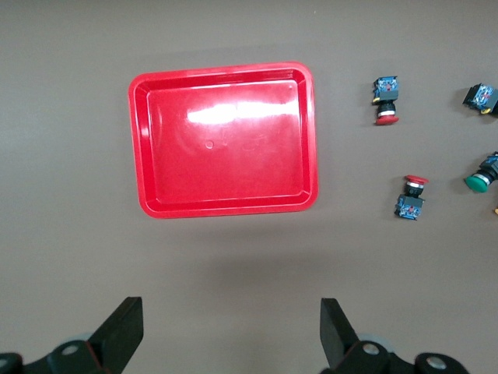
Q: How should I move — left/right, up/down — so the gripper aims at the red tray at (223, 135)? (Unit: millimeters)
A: left 42mm / up 128mm
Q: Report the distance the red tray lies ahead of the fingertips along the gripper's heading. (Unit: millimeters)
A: 414mm
